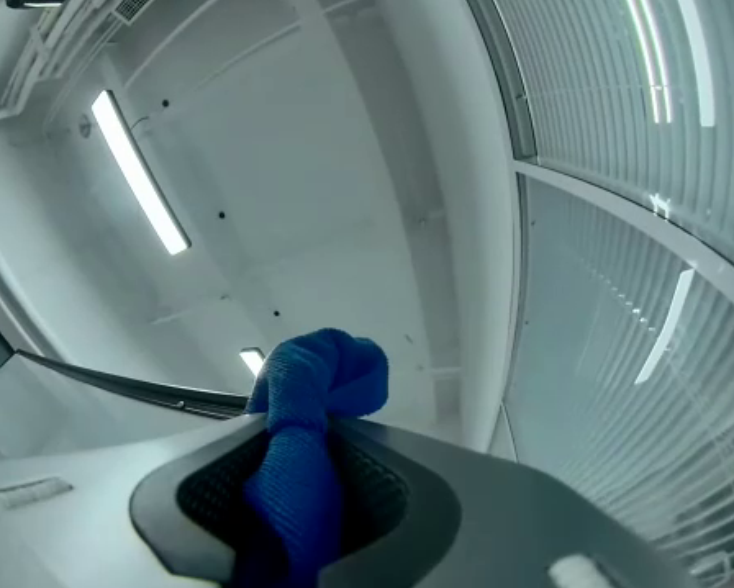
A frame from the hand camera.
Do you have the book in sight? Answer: No
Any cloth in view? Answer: Yes
